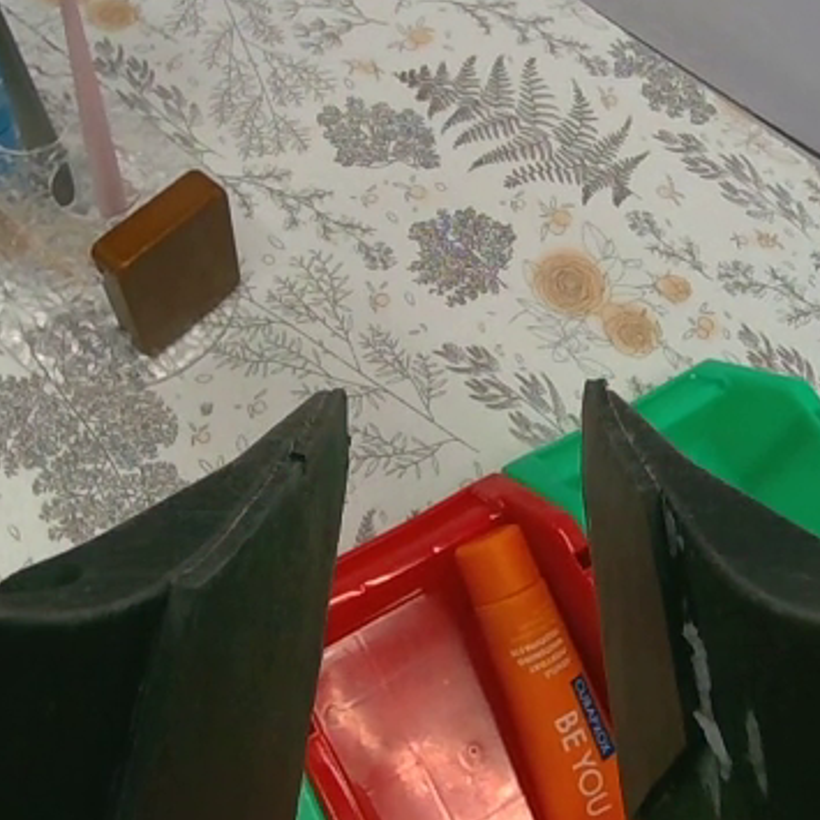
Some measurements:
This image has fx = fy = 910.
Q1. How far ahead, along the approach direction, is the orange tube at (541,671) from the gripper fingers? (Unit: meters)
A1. Approx. 0.03 meters.

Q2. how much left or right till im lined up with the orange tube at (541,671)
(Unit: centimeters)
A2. 3 centimeters to the right.

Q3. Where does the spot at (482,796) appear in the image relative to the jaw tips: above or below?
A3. Below.

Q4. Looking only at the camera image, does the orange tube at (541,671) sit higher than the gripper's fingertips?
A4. No.

